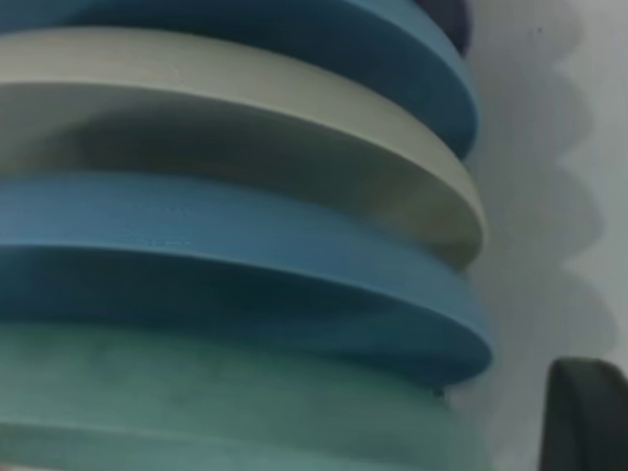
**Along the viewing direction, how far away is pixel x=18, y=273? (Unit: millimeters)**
Roughly 227 millimeters from the viewpoint.

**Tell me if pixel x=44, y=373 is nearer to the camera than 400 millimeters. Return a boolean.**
true

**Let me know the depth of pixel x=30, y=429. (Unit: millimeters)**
It's roughly 225 millimeters from the lens.

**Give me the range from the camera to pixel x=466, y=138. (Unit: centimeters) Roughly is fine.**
That's 33 centimeters.

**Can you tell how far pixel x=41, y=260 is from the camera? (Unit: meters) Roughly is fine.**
Close to 0.22 meters.

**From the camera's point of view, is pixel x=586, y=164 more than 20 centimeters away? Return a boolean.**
true

